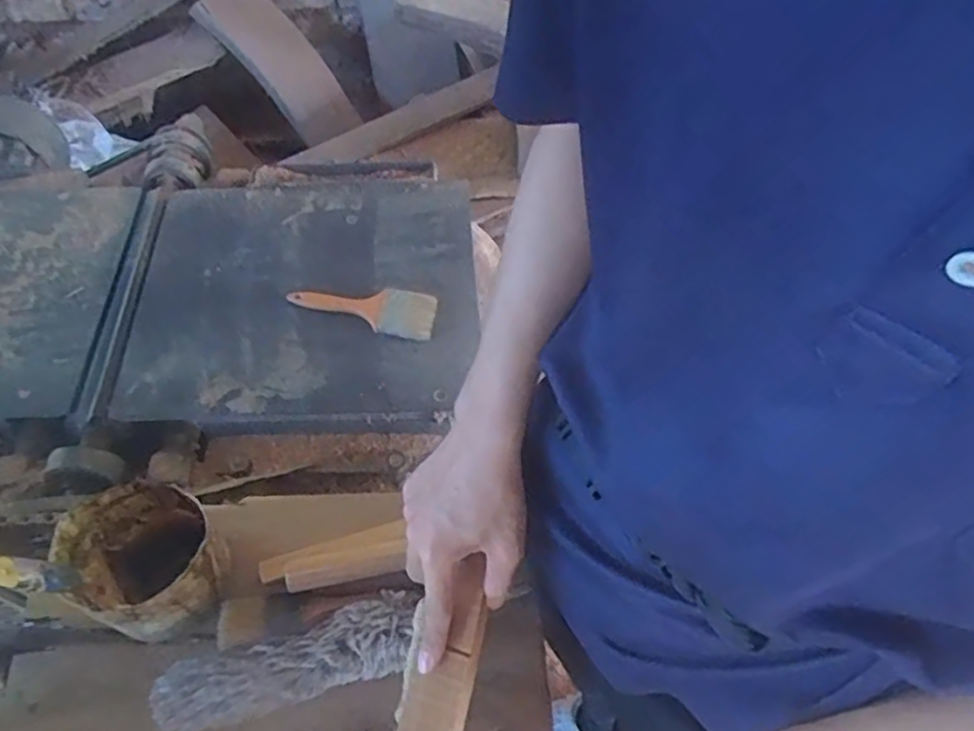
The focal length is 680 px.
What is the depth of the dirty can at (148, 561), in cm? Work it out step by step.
Edge pixels: (47, 561), (228, 561)
True size parallel to the image plane ≈ 15.6 cm
Apparent size = 228 - 47 = 181 px
Depth = focal length * true size / apparent size = 680 * 15.6 / 181 = 58.6 cm
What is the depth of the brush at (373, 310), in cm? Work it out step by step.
Edge pixels: (288, 293), (435, 323)
True size parallel to the image plane ≈ 19.1 cm
Apparent size = sqrt((435 - 288)^2 + (323 - 293)^2) = 150 px
Depth = focal length * true size / apparent size = 680 * 19.1 / 150 = 86.6 cm
